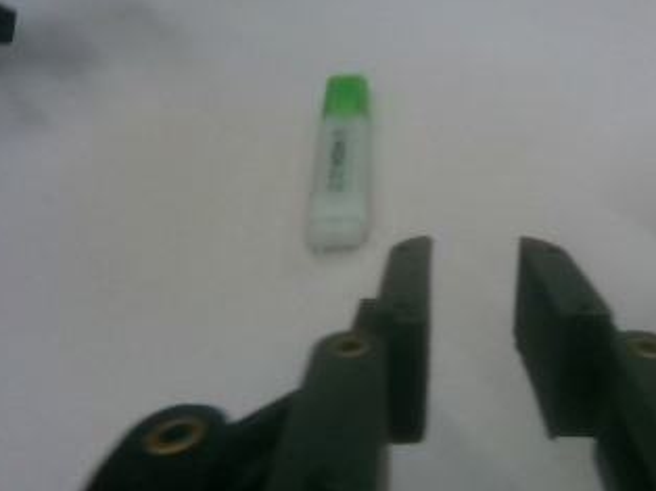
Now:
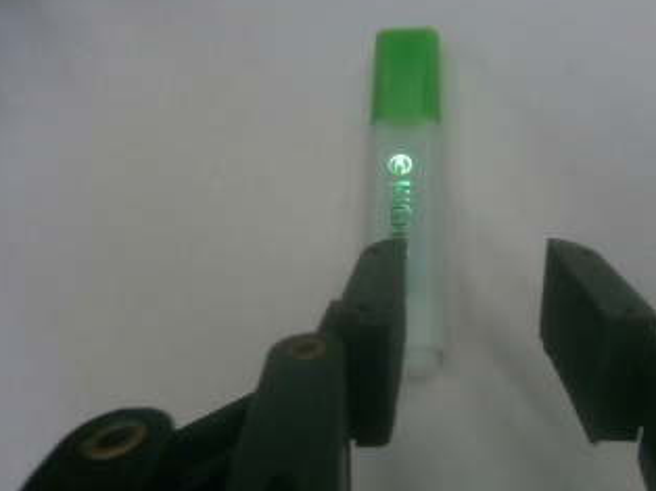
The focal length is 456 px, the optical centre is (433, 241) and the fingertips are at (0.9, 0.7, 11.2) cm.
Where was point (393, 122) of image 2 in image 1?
[336, 115]
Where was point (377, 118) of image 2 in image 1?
[325, 116]
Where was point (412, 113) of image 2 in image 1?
[348, 110]
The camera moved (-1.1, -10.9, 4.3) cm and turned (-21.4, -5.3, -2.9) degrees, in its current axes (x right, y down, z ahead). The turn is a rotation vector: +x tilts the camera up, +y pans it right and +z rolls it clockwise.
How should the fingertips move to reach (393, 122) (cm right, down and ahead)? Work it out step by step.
Match in image 1: (336, 115)
Lens distortion: small
Without the rotation = (336, 115) rotated by (21.4, 5.3, 2.9) degrees = (377, -101)
Disparity in y = -101 - 122 = -223 px
Pixels from centre = -101 - 241 = -342 px
Depth = (focal length · move down - pixels from centre · move ahead) / disparity = (456 · (-10.9) - (-342) · 4.3) / (-223) = (-4970.4 - (-1470.6)) / (-223) = -3499.8 / (-223) = 15.7 cm
Right of the camera = (x - centre x) · depth / focal length = (393 - 433) · 15.7 / 456 = -1.4 cm
Down from the camera = (y - centre y) · depth / focal length = (122 - 241) · 15.7 / 456 = -4.1 cm
Offset = (right, down, depth) - fingertips = (-1.4, -4.1, 15.7) - (0.9, 0.7, 11.2) = (-2.3, -4.8, 4.5) cm
Is that point where the fingertips would close? no
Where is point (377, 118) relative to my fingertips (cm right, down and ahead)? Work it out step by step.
Match in image 1: (325, 116)
Lens distortion: small
Without the rotation = (325, 116) rotated by (21.4, 5.3, 2.9) degrees = (364, -100)
Disparity in y = -100 - 118 = -218 px
Pixels from centre = -100 - 241 = -341 px
Depth = (focal length · move down - pixels from centre · move ahead) / disparity = (456 · (-10.9) - (-341) · 4.3) / (-218) = (-4970.4 - (-1466.3)) / (-218) = -3504.1 / (-218) = 16.1 cm
Right of the camera = (x - centre x) · depth / focal length = (377 - 433) · 16.1 / 456 = -2.0 cm
Down from the camera = (y - centre y) · depth / focal length = (118 - 241) · 16.1 / 456 = -4.3 cm
Offset = (right, down, depth) - fingertips = (-2.0, -4.3, 16.1) - (0.9, 0.7, 11.2) = (-2.9, -5.0, 4.9) cm
Is that point where the fingertips would close? no
